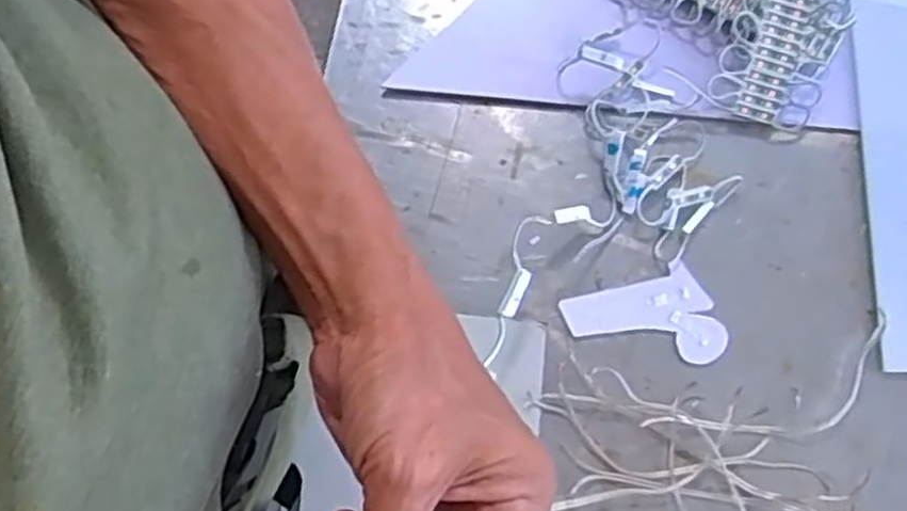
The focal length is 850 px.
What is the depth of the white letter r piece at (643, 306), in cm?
49.0
